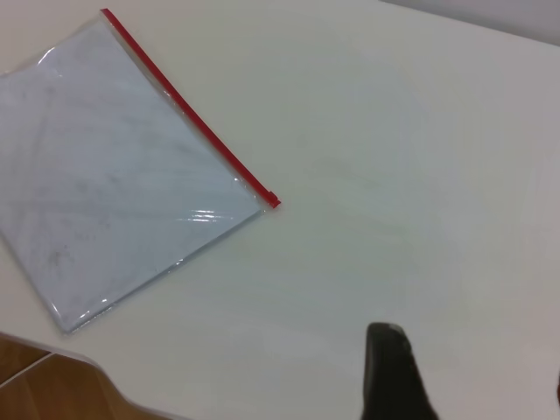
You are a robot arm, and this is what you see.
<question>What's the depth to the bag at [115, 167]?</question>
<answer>~21.7 inches</answer>
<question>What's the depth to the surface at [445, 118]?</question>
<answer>~24.7 inches</answer>
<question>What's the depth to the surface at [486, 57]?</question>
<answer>~27.1 inches</answer>
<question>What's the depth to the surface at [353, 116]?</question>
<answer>~24.3 inches</answer>
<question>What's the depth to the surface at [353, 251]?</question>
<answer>~20.7 inches</answer>
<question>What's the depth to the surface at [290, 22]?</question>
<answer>~27.2 inches</answer>
